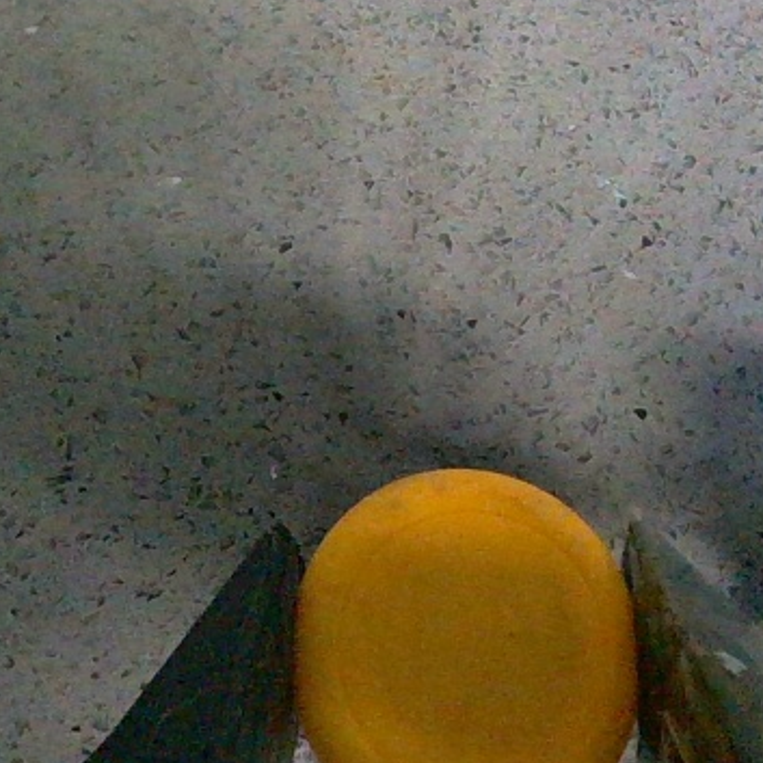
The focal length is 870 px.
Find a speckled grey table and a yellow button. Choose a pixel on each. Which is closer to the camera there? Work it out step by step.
Speckled grey table: at (225, 167), depth ≈ 19.9 cm
Yellow button: at (465, 656), depth ≈ 8.6 cm
Compare the depths: 8.6 < 19.9
Closer to the camera: yellow button
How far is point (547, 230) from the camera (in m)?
0.194
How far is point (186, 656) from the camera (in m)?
0.075
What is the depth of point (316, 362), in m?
0.182
